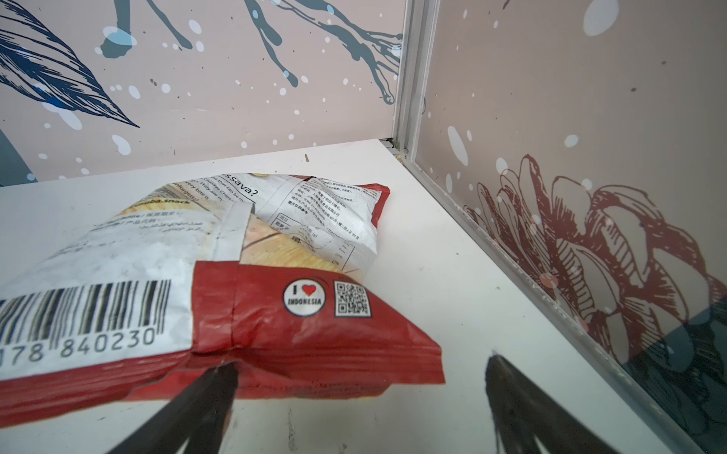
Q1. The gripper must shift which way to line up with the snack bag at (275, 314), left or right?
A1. left

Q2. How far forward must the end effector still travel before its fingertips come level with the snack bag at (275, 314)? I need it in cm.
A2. around 2.0 cm

